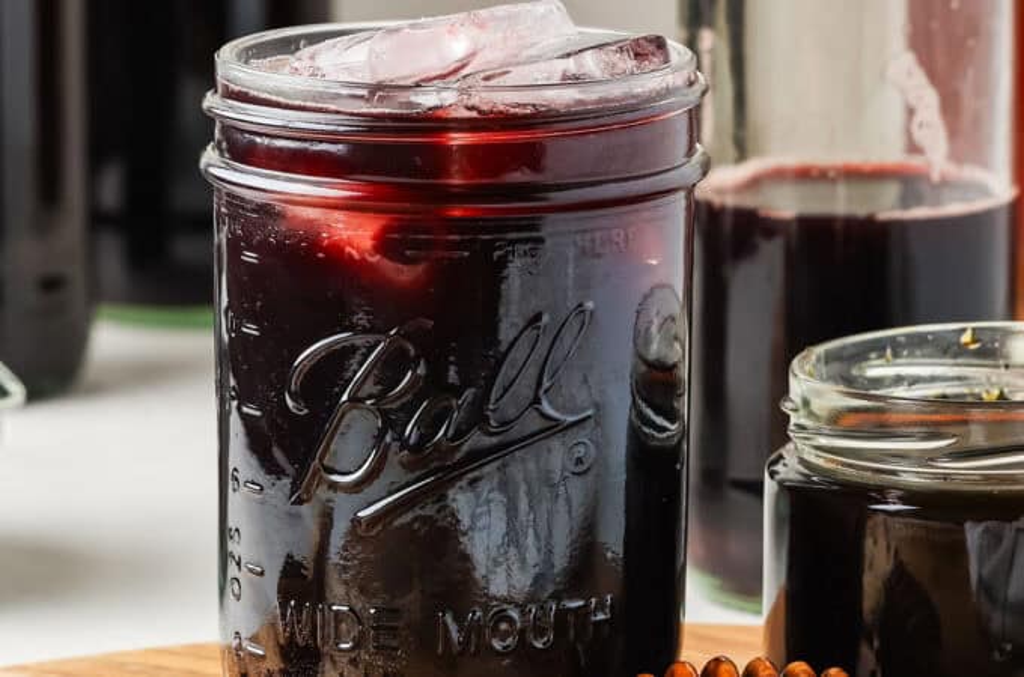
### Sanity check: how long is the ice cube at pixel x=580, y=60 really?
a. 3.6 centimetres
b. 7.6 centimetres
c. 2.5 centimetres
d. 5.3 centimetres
a. 3.6 centimetres

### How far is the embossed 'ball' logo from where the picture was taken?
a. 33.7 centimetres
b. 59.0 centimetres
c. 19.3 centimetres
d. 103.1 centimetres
b. 59.0 centimetres

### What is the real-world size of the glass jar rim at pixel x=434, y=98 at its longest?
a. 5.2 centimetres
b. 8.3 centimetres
b. 8.3 centimetres

